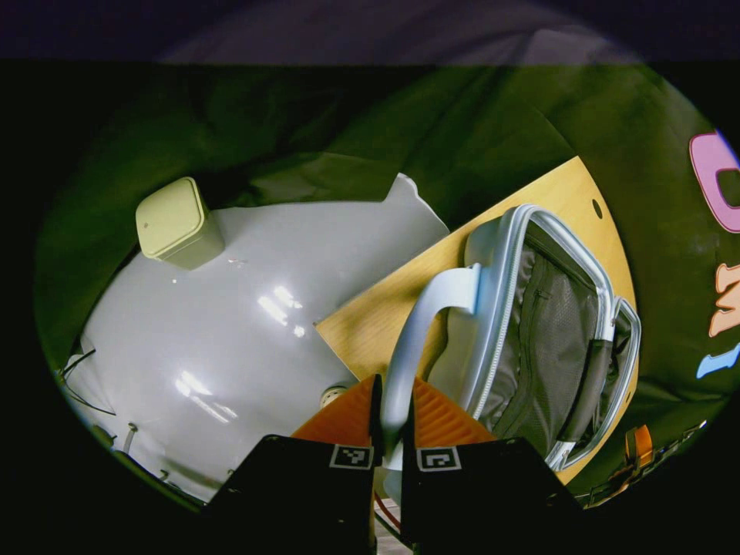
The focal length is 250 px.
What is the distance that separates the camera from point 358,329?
0.170m

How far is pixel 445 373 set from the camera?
14.5cm

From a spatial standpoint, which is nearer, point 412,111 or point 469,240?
point 469,240

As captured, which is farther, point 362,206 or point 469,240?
point 362,206

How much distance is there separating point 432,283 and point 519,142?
764mm

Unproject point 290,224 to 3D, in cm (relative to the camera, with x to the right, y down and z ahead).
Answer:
(-29.2, -21.7, 85.4)

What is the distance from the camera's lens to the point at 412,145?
0.763 meters

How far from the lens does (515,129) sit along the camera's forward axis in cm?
52.6

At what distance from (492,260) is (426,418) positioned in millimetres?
111

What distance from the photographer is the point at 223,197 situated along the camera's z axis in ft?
2.284

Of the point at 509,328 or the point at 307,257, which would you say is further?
the point at 307,257

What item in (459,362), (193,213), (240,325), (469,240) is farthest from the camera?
(240,325)

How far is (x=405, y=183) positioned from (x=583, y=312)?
100.6cm

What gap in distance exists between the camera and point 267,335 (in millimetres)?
768

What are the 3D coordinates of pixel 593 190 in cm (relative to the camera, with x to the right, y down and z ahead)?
(58.4, -27.6, 41.5)

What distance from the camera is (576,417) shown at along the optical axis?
162 millimetres

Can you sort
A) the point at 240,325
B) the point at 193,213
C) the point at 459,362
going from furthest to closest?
the point at 240,325 > the point at 193,213 > the point at 459,362

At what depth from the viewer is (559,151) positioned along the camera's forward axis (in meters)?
0.474

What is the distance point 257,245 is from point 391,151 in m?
0.597

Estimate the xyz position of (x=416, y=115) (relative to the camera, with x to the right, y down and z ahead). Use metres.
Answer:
(0.127, -0.582, 0.609)

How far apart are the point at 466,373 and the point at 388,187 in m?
0.935

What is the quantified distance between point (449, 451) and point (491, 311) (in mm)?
91

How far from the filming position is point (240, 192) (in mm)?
712
